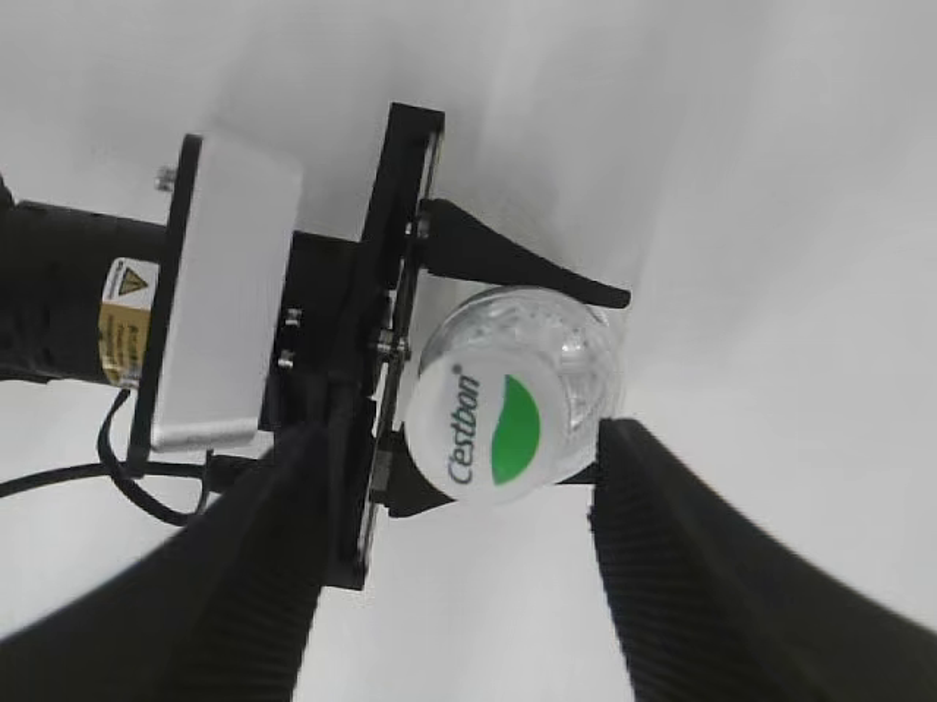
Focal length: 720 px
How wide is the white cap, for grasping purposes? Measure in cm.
Approx. 3.0 cm.
